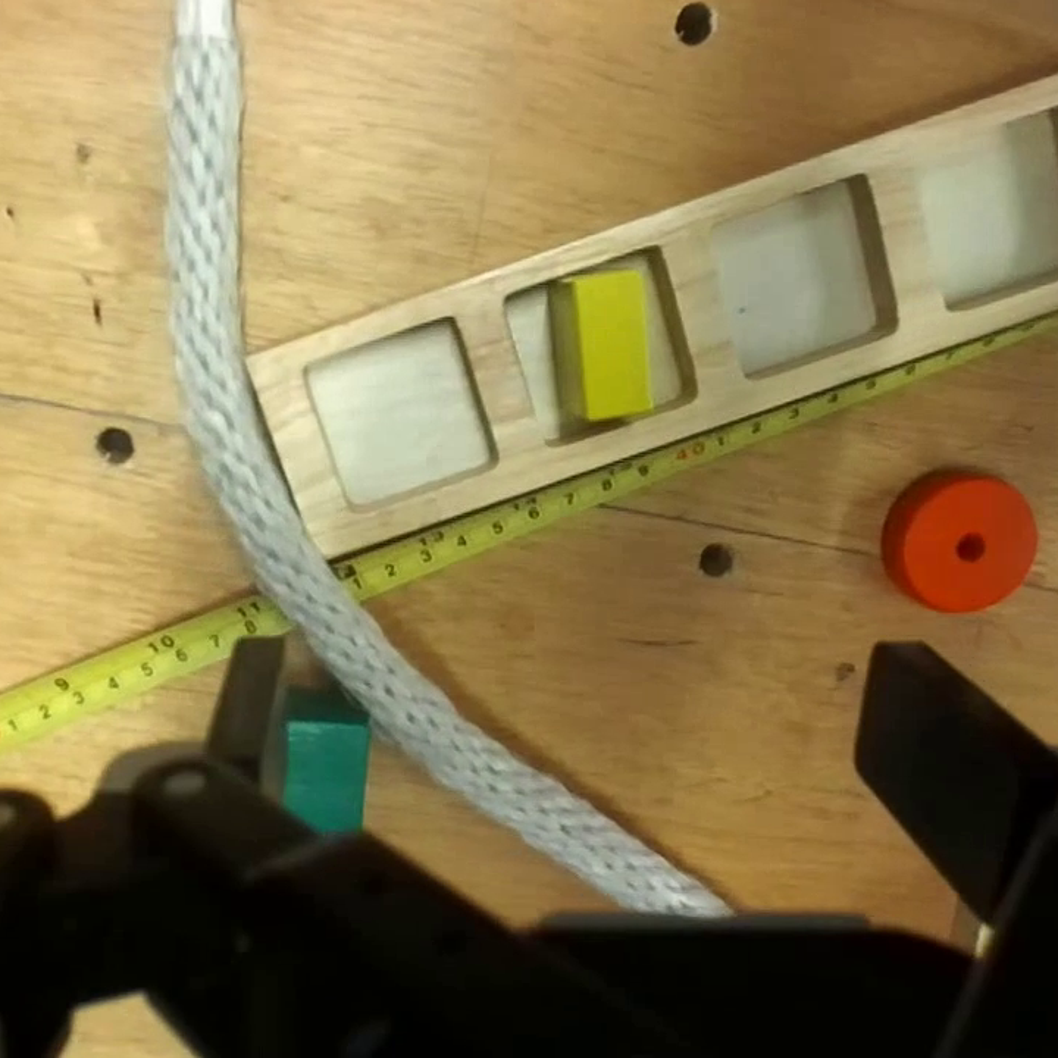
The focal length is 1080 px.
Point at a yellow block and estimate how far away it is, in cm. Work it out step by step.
Position in the image: (597, 303)
Endpoints: (595, 274), (607, 419)
Apparent size = sqrt((607 - 595)^2 + (419 - 274)^2) = 145 px
Real size: about 3.2 cm
Depth = focal length * real size / apparent size = 1080 * 3.2 / 145 = 23.8 cm
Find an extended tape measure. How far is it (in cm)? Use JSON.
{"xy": [94, 685], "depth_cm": 28.2}
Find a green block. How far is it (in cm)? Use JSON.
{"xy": [329, 725], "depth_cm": 26.2}
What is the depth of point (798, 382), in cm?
26.0
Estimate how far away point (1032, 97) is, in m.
0.25
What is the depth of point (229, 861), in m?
0.10
